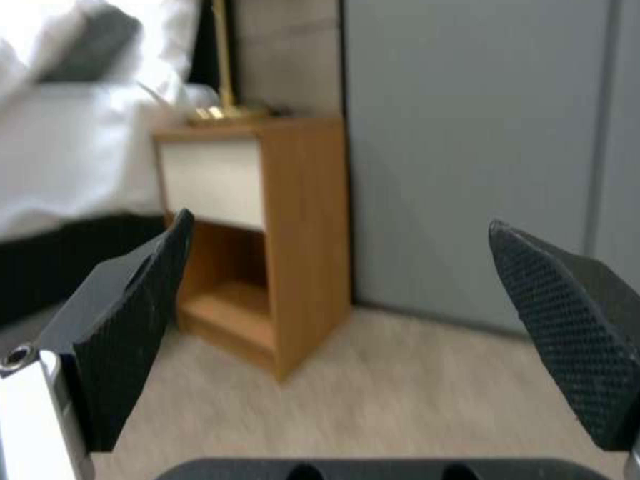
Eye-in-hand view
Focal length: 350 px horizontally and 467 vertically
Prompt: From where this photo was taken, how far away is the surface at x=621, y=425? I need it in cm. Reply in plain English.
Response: The distance from the camera to the surface at x=621, y=425 is 7.4 cm.

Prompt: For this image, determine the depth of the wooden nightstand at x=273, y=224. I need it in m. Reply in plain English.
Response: From where the picture was taken, the wooden nightstand at x=273, y=224 is about 0.709 m away.

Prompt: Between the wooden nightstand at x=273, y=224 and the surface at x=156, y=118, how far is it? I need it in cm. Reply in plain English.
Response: The vector from the surface at x=156, y=118 to the wooden nightstand at x=273, y=224 has a length of 39.1 cm.

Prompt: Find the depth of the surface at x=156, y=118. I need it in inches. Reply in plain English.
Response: The depth of the surface at x=156, y=118 is 33.1 in.

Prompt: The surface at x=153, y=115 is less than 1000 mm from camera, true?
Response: Yep

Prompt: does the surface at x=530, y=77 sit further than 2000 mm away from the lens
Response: Nope

